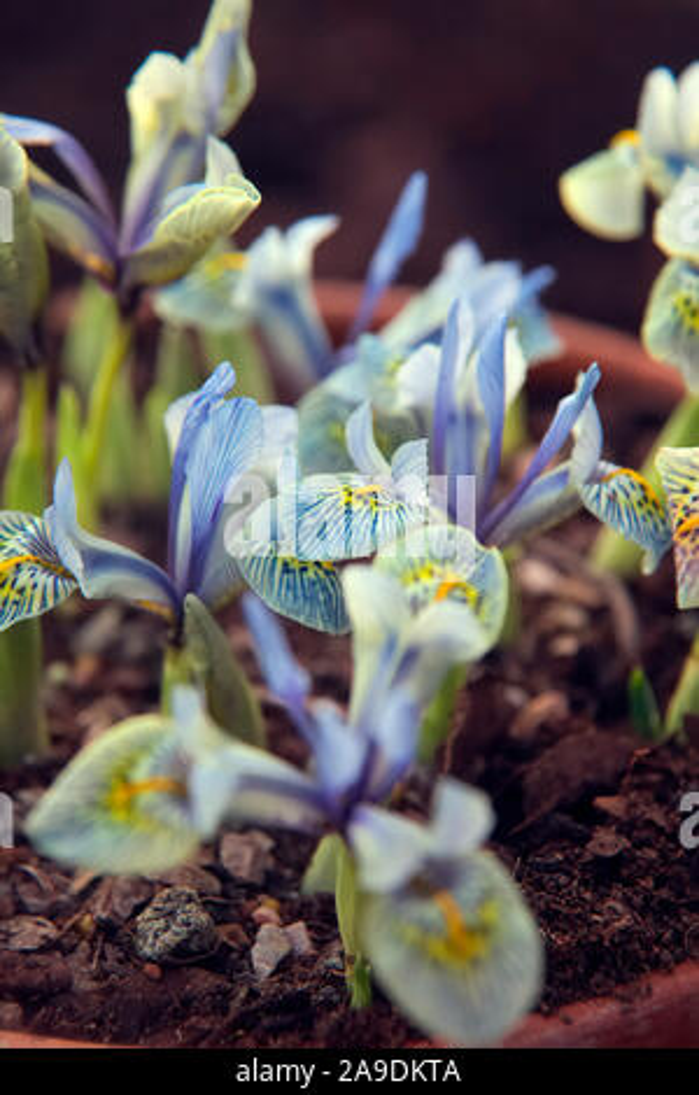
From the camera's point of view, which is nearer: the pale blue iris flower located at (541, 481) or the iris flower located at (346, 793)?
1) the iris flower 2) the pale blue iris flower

1) the iris flower

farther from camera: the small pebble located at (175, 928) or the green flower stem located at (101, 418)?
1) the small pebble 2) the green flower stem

2) the green flower stem

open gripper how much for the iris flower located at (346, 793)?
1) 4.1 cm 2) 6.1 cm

2) 6.1 cm

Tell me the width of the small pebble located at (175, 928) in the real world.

1.3 cm

